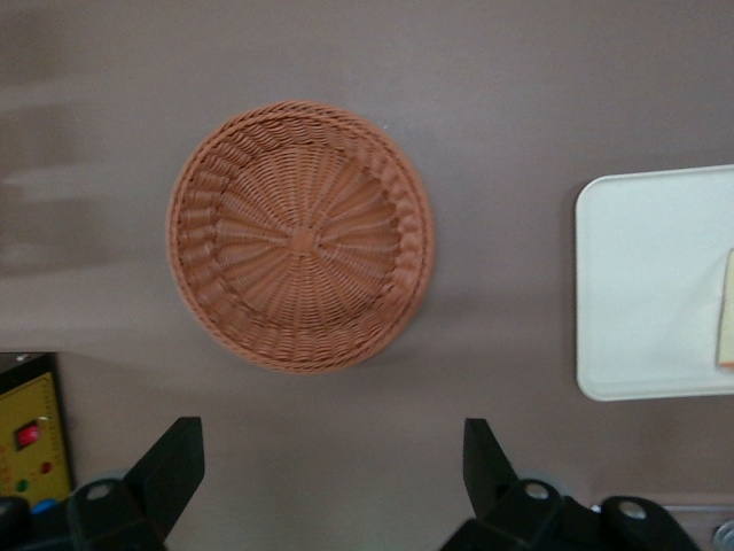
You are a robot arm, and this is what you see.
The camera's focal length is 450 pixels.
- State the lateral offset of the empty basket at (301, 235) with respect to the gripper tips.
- Left: 67 mm
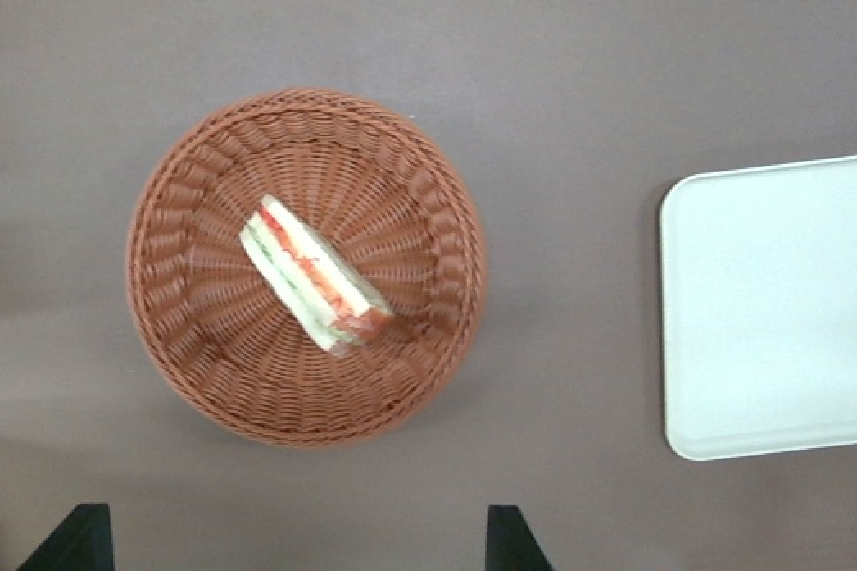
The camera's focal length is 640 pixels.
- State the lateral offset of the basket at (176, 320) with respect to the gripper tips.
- Left: 139 mm
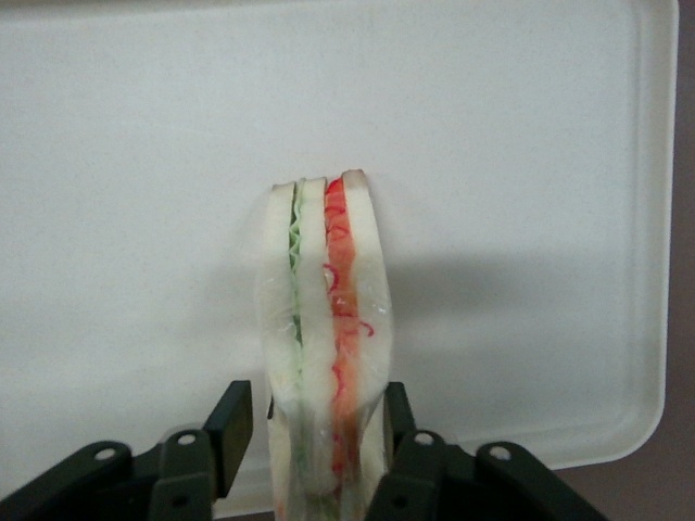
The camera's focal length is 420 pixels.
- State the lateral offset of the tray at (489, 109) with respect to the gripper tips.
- Right: 82 mm
